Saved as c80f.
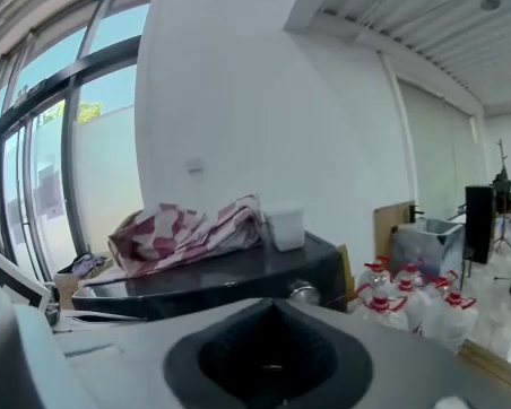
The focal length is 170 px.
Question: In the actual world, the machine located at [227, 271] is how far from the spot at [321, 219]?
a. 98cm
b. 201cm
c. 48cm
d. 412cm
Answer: a.

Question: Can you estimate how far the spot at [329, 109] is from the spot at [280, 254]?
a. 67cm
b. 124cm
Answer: b.

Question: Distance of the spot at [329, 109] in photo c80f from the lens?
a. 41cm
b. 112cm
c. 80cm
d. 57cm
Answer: b.

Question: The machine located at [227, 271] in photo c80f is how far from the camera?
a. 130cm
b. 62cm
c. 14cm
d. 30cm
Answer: d.

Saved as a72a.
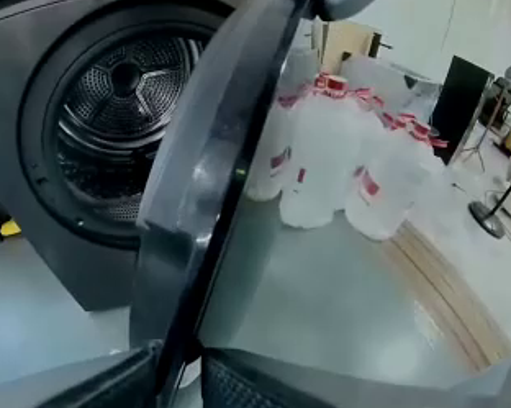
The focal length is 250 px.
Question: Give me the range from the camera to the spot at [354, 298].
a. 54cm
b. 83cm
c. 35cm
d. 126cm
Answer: b.

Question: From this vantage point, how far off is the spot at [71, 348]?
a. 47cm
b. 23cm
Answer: a.

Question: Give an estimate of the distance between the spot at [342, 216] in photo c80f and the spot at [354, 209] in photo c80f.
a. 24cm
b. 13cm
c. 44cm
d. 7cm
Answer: b.

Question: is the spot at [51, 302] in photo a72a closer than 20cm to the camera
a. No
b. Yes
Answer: a.

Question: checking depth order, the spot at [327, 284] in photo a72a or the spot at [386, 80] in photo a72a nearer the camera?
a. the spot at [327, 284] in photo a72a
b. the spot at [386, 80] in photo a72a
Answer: a.

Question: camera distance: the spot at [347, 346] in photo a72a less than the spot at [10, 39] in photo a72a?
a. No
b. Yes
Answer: a.

